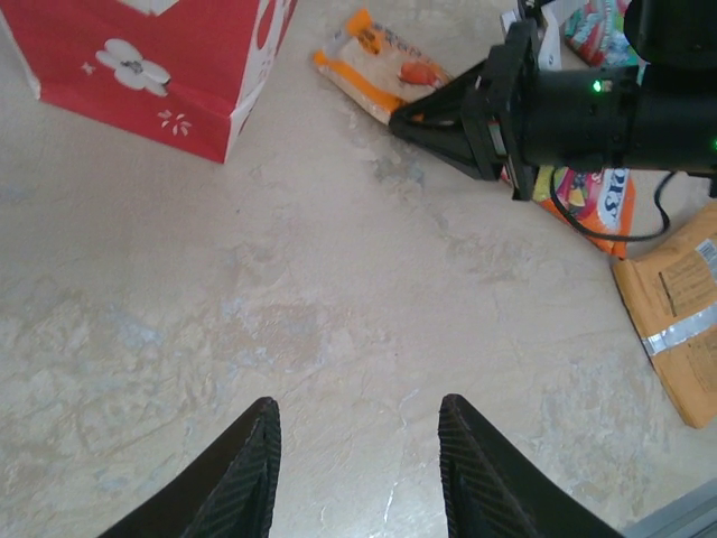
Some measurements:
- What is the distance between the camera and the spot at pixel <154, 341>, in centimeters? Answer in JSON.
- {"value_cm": 24}
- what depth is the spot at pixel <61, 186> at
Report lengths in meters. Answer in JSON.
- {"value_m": 0.24}
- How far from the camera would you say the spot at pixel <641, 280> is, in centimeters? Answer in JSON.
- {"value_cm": 39}
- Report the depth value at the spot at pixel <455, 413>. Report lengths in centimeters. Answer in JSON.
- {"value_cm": 8}
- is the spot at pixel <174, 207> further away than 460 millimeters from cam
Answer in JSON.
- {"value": false}
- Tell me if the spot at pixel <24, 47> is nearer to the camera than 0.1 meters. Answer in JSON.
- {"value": false}
